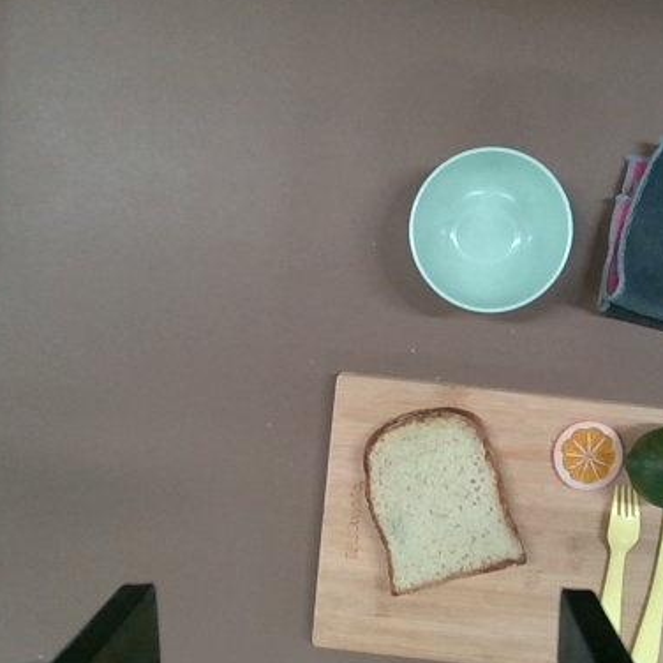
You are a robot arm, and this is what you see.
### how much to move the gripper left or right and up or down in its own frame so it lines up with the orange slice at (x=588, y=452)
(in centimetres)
right by 16.1; down by 6.4

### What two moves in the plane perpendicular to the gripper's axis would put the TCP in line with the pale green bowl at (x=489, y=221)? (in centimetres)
right by 7.8; up by 12.3

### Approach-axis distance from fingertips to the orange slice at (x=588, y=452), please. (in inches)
15.4

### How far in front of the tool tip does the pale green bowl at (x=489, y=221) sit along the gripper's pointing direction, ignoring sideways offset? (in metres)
0.400

